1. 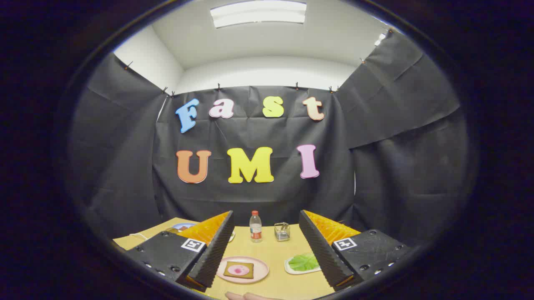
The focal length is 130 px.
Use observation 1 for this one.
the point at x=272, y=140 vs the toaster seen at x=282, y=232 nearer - the toaster seen at x=282, y=232
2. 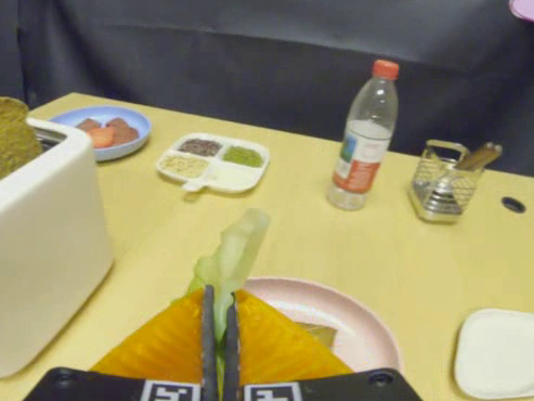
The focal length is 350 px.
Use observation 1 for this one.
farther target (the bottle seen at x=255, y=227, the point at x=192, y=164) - the point at x=192, y=164
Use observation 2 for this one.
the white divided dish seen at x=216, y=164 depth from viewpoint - 0.537 meters
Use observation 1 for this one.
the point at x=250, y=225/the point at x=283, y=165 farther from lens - the point at x=283, y=165
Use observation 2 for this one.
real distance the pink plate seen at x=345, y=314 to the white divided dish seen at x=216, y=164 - 0.335 meters
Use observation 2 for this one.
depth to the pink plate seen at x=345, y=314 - 0.306 meters
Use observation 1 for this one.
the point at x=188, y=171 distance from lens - 0.940 meters
